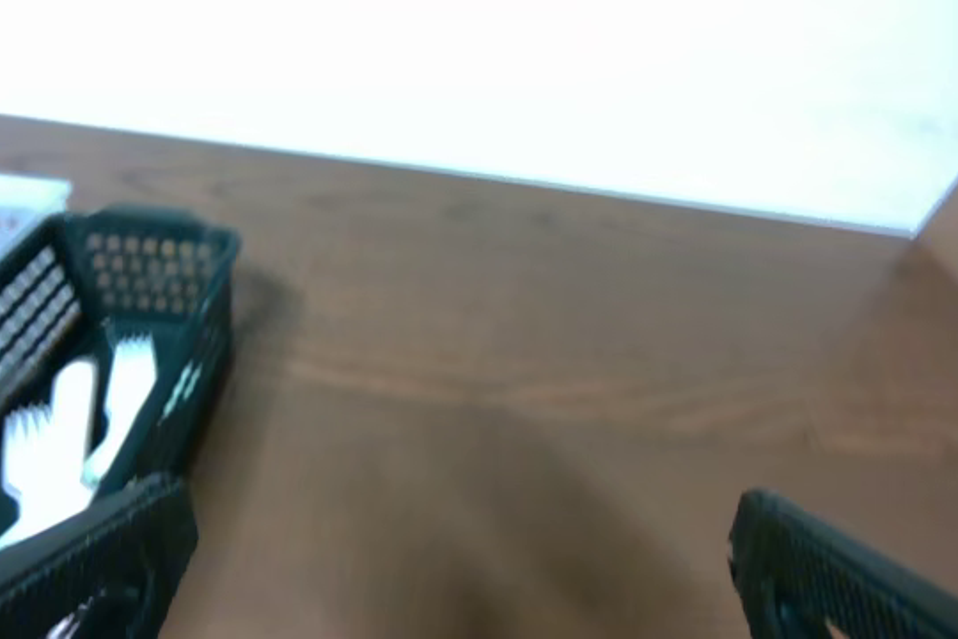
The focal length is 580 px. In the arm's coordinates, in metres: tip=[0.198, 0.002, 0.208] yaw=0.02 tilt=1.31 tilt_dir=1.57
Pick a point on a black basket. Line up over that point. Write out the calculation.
Black basket: pixel (114, 274)
Spot straight below the gripper: below the picture
Error right in the picture ≈ -0.230 m
Error up in the picture ≈ 0.273 m
Picture right, in the arm's axes = (cos(yaw), sin(yaw)) = (cos(0.02), sin(0.02)) = (1.000, 0.020)
Picture up, in the arm's axes = (-sin(yaw), cos(yaw)) = (-0.020, 1.000)
Move = error right * picture right + error up * picture up = -0.230 * (1.000, 0.020) + 0.273 * (-0.020, 1.000) = (-0.235, 0.268) m
Target = tip + move = (0.198, 0.002) + (-0.235, 0.268) = (-0.037, 0.270) m
Distance to move = sqrt((-0.235)^2 + 0.268^2) = 0.356 m
Lined up before the move (within 0.02 m)? 0.356 >= 0.02, so no
